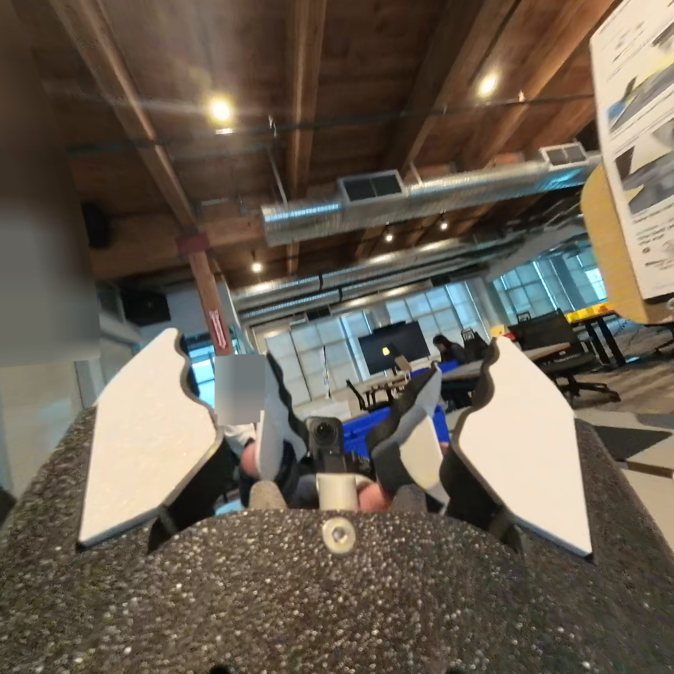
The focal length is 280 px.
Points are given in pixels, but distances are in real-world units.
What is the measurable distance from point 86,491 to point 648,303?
0.530 meters

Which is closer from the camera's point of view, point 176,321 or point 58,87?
point 58,87

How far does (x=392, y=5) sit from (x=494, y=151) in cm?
211.2

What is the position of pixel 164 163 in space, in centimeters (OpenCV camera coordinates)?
(-140.9, -142.1, 231.4)

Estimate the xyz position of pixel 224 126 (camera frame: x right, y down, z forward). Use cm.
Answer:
(-99.3, -186.0, 250.4)

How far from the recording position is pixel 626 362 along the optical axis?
3.859 m

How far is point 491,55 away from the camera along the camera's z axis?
2.709 metres

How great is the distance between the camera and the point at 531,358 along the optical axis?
7.322 feet

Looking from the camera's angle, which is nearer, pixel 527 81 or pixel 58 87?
pixel 58 87

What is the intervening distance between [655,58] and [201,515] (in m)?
0.633

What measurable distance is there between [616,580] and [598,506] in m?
0.013

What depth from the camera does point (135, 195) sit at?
9.373 feet

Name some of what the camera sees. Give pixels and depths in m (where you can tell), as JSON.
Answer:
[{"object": "dark screen", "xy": [394, 346], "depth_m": 4.021}, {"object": "seated person", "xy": [448, 350], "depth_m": 3.722}, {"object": "blue bin", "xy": [364, 419]}]

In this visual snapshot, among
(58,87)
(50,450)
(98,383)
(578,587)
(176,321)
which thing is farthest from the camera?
(176,321)

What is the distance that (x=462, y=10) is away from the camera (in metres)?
2.072

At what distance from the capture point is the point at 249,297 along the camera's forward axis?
4922 mm

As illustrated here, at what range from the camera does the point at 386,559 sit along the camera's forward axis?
0.150 feet

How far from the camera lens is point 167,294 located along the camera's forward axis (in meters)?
4.404
